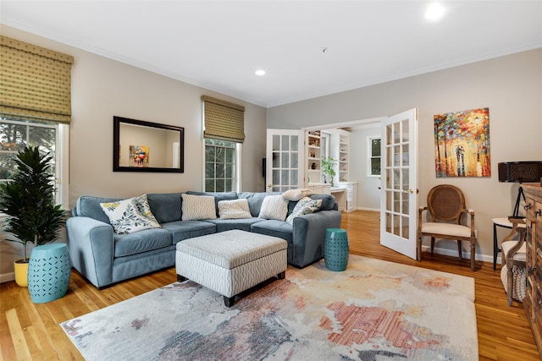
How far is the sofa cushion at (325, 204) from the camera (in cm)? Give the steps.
Endpoints: (311, 198), (335, 198)
True span ≈ 32.2 cm
Apparent span = 335 - 311 = 24 px
Focal length ≈ 260 px
Depth = focal length · true span / apparent span = 260 · 32.2 / 24 = 348.8 cm
